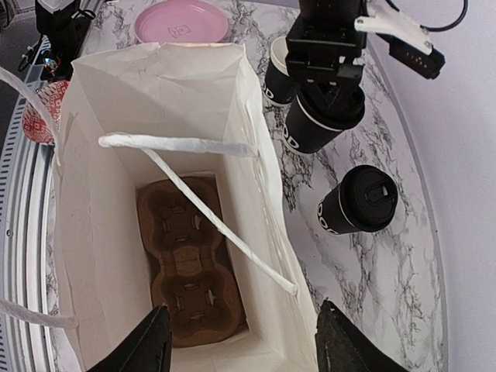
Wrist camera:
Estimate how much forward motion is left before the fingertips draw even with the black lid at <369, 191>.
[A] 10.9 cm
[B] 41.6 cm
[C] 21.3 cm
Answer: C
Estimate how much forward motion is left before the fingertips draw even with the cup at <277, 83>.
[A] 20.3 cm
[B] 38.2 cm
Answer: B
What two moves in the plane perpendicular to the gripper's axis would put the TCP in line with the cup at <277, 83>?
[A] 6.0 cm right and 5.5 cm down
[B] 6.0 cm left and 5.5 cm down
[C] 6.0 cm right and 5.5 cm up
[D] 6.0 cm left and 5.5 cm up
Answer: C
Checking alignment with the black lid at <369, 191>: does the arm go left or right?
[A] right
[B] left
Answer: A
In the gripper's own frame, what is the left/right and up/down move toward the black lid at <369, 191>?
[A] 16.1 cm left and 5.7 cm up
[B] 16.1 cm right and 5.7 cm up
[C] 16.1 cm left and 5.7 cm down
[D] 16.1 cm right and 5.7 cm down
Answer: D
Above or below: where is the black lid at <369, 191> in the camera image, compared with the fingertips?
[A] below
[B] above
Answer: B
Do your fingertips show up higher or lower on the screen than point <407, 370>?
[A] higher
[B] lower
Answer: A
